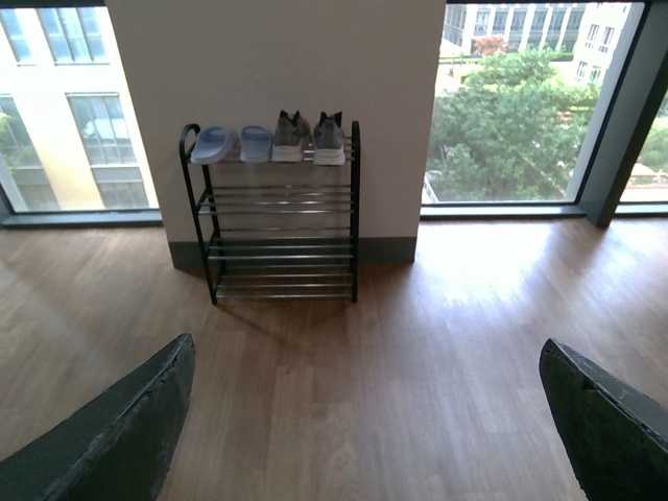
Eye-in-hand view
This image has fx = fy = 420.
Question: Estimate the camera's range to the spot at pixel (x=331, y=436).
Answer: About 0.935 m

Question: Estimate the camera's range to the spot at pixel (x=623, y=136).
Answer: About 1.654 m

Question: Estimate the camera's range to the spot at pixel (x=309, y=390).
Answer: About 1.042 m

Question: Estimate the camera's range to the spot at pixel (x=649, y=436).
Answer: About 0.069 m

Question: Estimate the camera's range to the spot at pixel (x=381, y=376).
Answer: About 1.083 m

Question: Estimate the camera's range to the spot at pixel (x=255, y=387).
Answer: About 1.046 m

